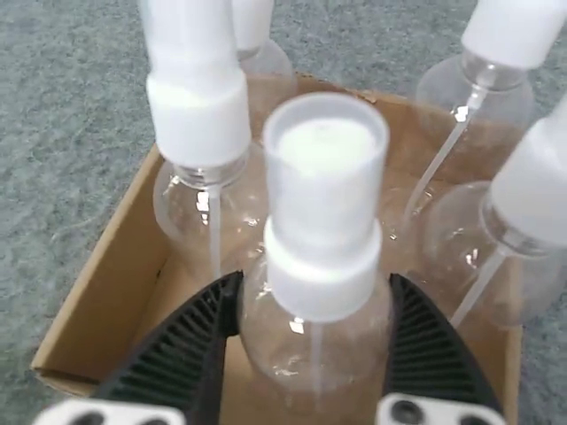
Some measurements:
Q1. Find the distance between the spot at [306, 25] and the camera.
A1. 12.3 inches

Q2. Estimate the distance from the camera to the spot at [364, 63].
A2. 11.5 inches

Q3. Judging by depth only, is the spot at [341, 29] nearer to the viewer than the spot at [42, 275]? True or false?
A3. false

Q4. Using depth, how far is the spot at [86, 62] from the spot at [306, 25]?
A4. 6.6 inches

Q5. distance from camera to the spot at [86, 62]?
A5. 11.5 inches

